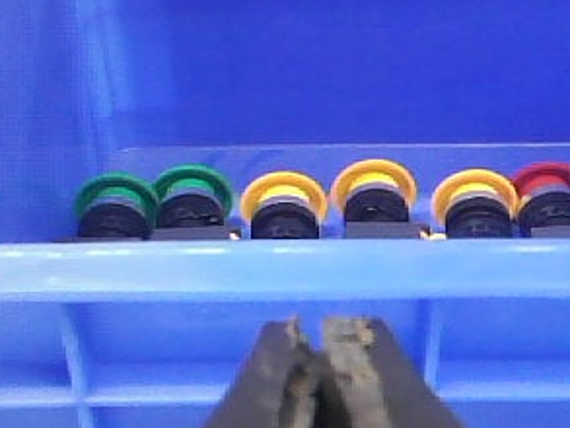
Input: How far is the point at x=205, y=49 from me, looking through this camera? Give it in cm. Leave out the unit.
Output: 47.6
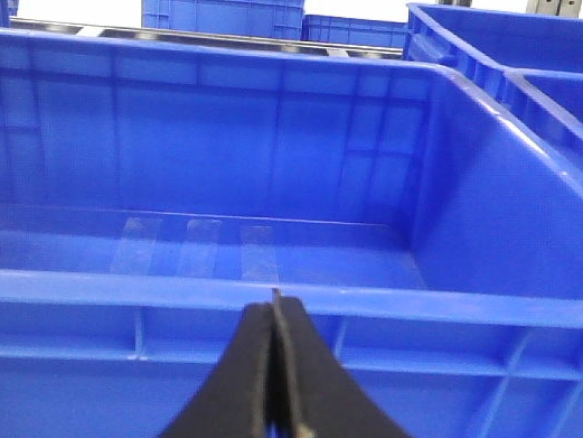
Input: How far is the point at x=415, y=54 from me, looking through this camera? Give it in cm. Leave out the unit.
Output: 69.0
